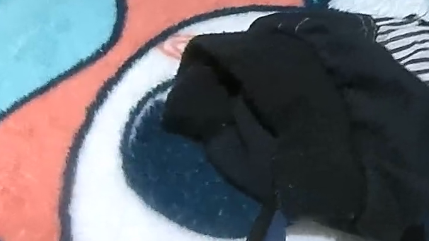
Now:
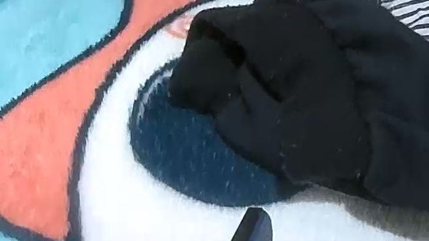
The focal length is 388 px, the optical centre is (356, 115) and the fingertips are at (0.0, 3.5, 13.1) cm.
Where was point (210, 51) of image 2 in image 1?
[204, 78]
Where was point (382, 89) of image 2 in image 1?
[378, 132]
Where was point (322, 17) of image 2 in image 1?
[321, 53]
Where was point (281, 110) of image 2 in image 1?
[276, 145]
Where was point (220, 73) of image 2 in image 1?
[215, 102]
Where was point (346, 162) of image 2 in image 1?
[339, 203]
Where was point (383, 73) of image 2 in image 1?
[379, 115]
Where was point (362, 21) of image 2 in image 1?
[360, 59]
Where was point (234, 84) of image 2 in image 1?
[229, 114]
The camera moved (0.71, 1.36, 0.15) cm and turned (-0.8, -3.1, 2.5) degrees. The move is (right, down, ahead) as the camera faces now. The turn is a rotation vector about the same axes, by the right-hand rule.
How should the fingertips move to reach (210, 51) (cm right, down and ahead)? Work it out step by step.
Same point in image 1: (204, 78)
Lens distortion: too large to triangulate
Depth ≈ 16.8 cm
Right of the camera ≈ -6.7 cm
Down from the camera ≈ -2.9 cm
From the fingertips = (right, down, depth) - fingertips = (-6.7, -2.9, 16.8) - (0.0, 3.5, 13.1) = (-6.7, -6.4, 3.7) cm
Would the fingertips close on that exact spot? no
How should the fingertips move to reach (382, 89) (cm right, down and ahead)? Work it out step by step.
Same point in image 1: (378, 132)
Lens distortion: small
Without the rotation = (378, 132) rotated by (0.8, 3.1, -2.5) degrees = (400, 125)
Disparity in y = 125 - 89 = 36 px
Pixels from centre = 125 - 115 = 10 px
Depth = (focal length · move down - pixels from centre · move ahead) / disparity = (388 · 1.36 - 10 · 0.15) / 36 = (527.68 - 1.5) / 36 = 526.18 / 36 = 14.6 cm
Right of the camera = (x - centre x) · depth / focal length = (382 - 356) · 14.6 / 388 = 1.0 cm
Down from the camera = (y - centre y) · depth / focal length = (89 - 115) · 14.6 / 388 = -1.0 cm
From the fingertips = (right, down, depth) - fingertips = (1.0, -1.0, 14.6) - (0.0, 3.5, 13.1) = (1.0, -4.5, 1.5) cm
Would the fingertips close on that exact spot? no
